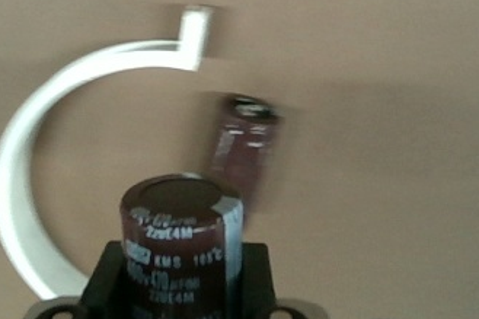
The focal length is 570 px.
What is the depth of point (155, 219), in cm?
12.7
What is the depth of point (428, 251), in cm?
29.7
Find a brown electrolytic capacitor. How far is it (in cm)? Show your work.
Location: (249, 121)
Endpoints: (215, 142), (268, 157)
Span in the image = sqrt((268 - 215)^2 + (157 - 142)^2) = 55 px
Actual span: about 2.5 cm
Distance from the camera = focal length * actual span / span in the image = 570 * 2.5 / 55 = 25.9 cm
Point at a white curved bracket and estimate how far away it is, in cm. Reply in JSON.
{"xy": [42, 264], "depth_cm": 29.2}
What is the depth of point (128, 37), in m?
0.27
